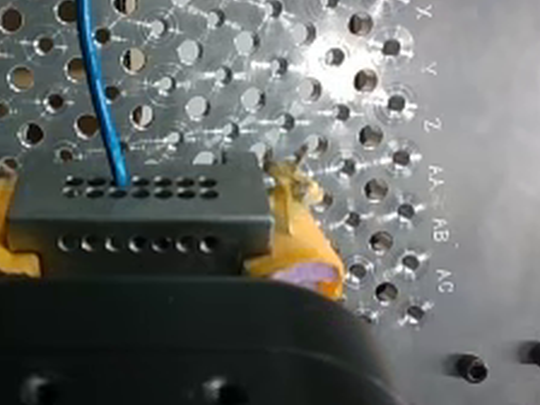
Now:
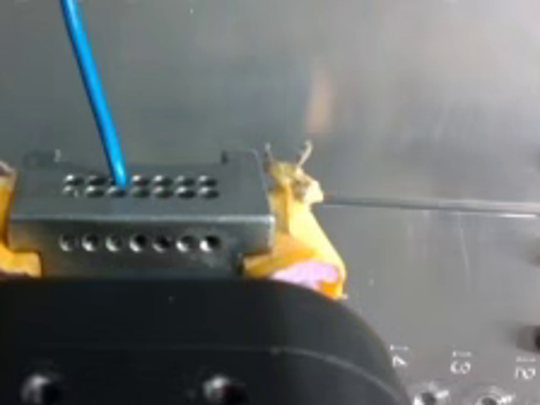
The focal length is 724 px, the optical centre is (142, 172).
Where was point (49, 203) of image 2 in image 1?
moved
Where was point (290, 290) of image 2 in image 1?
on the gripper
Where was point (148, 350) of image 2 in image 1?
on the gripper
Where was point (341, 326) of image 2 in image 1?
on the gripper
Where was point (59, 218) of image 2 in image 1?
moved
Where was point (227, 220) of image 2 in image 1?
moved
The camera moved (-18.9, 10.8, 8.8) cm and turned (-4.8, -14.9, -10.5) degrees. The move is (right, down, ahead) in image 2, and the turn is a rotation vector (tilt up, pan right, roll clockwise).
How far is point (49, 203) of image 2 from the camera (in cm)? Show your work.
Match in image 1: it moved, so can't triangulate
Depth by eye ≈ 12.3 cm
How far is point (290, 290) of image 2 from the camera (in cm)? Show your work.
Match in image 1: it moves with the camera, so can't triangulate
Depth by eye ≈ 9.1 cm
